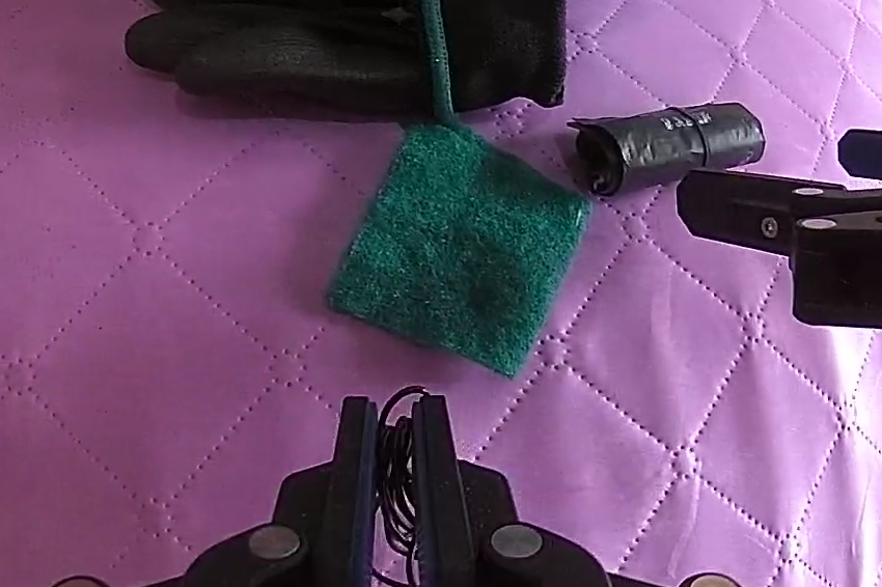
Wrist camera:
Prompt: If this photo were rotated 90 degrees clockwise, would the glove end up nearer the bottom or top?
Response: top

Prompt: An arrow drawn on the photo from the glove to the sponge points which way horizontally, right or left?
Response: right

Prompt: Which of the glove or the sponge survives longer if the picture is cropped downward from its top?
Response: the sponge

